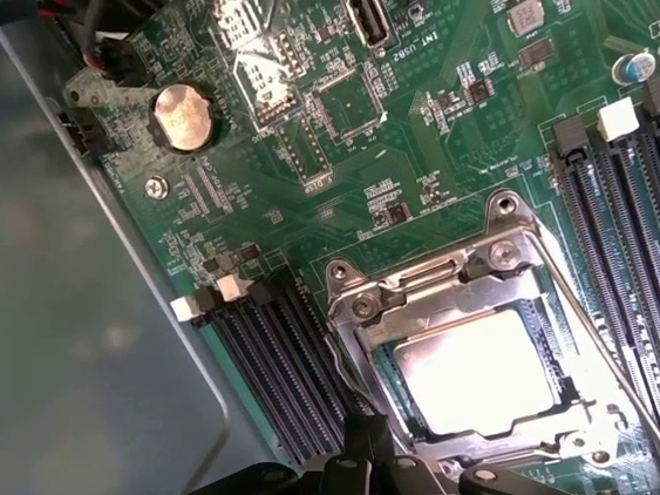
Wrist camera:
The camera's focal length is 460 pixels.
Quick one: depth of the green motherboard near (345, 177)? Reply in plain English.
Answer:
It's about 14.4 cm away.
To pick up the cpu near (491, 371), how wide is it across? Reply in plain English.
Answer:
About 4.3 cm.
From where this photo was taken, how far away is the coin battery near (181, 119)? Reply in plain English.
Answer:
Maybe 14.5 cm.
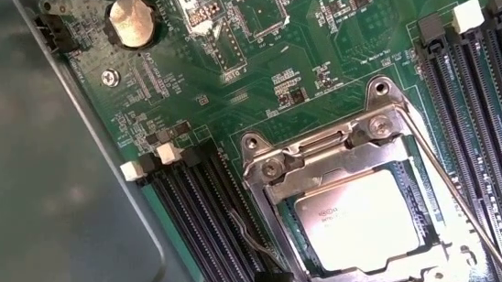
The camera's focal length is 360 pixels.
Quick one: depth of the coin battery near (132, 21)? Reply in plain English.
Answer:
It's about 14.5 cm away.
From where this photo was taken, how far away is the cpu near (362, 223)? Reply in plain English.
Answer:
Maybe 14.9 cm.
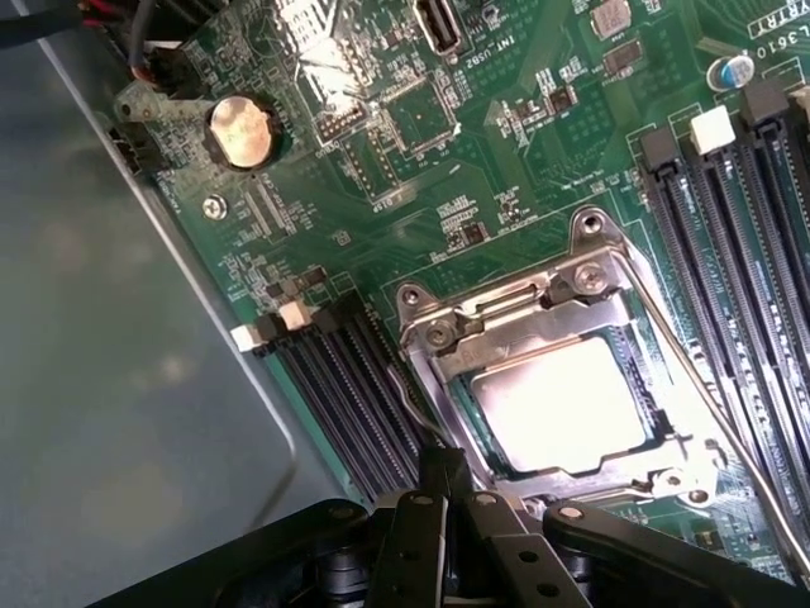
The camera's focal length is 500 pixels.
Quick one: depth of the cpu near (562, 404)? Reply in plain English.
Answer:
It's about 14.7 cm away.
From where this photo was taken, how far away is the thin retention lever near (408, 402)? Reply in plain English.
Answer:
Maybe 16.8 cm.
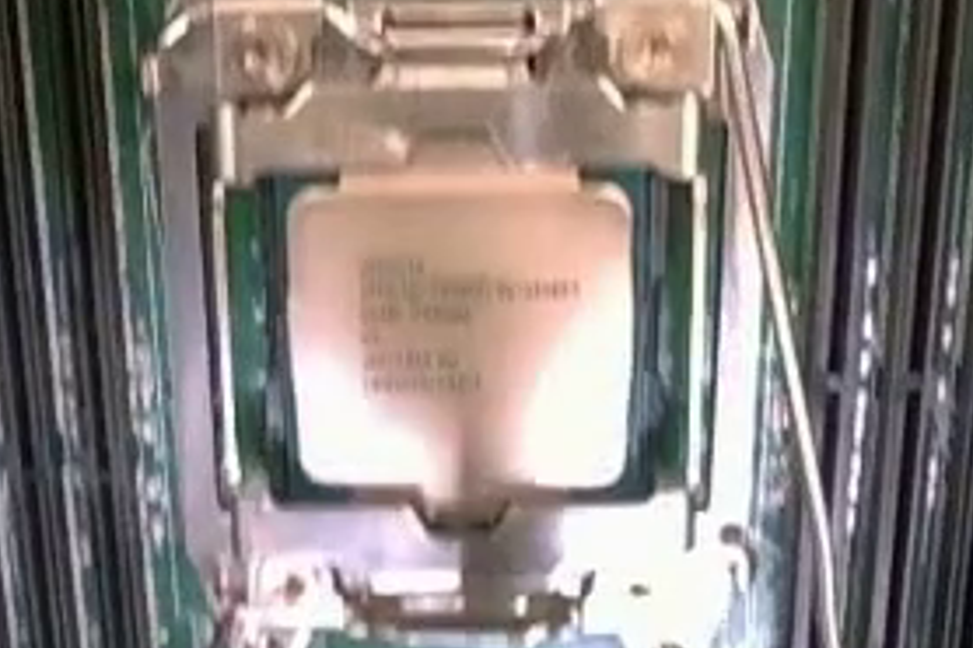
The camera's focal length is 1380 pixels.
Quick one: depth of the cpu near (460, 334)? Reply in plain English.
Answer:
It's about 17.2 cm away.
